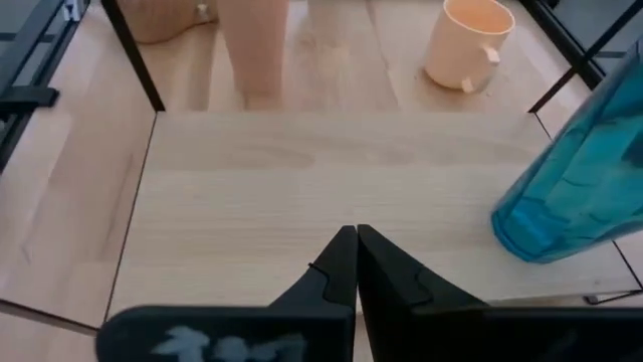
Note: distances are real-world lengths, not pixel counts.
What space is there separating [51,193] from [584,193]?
42.7 centimetres

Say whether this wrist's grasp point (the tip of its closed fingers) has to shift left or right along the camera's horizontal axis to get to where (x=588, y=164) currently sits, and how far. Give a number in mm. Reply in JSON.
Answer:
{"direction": "right", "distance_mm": 140}

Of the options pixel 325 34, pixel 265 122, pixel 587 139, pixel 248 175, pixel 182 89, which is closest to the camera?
pixel 587 139

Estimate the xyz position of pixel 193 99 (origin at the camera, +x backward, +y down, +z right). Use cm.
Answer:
(-38.6, -10.0, -15.4)

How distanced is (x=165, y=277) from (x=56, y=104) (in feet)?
0.92

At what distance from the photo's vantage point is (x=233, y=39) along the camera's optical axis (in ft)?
1.10

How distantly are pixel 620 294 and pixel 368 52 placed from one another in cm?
38.9

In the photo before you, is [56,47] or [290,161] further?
[56,47]

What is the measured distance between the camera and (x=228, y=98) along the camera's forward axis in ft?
1.28

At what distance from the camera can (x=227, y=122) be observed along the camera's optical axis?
0.31 metres

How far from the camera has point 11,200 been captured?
0.969 feet

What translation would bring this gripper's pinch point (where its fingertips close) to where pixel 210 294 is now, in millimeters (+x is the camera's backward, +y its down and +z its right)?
(-117, 59, -89)

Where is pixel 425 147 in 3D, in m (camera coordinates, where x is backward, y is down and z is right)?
(-0.319, -0.035, 0.102)

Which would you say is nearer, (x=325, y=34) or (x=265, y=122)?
(x=265, y=122)

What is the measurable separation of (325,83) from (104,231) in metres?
0.29

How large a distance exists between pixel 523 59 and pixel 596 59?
96 mm

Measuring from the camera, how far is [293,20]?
19.50 inches

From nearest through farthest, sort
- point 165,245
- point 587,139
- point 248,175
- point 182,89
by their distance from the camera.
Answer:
1. point 587,139
2. point 165,245
3. point 248,175
4. point 182,89

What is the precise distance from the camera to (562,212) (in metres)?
0.21

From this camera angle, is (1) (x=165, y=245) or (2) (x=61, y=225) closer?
(1) (x=165, y=245)

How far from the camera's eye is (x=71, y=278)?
264mm

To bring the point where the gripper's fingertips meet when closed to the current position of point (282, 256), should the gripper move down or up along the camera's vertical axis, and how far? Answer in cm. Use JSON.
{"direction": "down", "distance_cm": 3.7}

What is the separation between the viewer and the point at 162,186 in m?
0.27

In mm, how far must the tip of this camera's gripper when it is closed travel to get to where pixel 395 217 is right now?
172

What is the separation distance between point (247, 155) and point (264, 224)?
0.234ft

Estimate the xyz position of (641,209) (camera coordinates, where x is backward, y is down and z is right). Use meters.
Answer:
(-0.178, 0.015, 0.176)

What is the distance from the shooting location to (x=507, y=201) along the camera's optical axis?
26.0 centimetres
